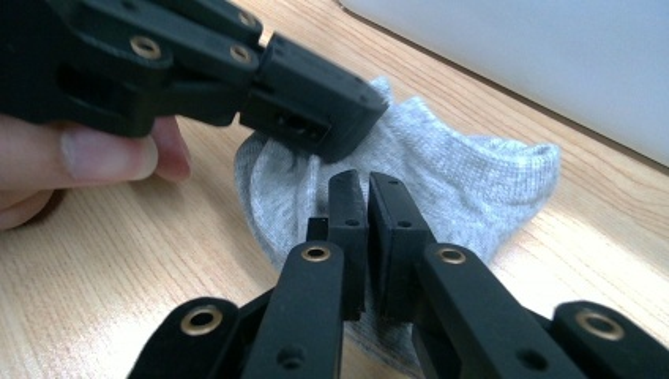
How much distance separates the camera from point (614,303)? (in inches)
4.1 in

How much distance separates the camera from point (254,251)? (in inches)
4.6 in

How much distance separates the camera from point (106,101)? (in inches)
2.7 in

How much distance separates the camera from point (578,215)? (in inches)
4.8 in

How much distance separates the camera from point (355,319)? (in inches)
3.0 in

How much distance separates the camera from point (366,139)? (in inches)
4.2 in

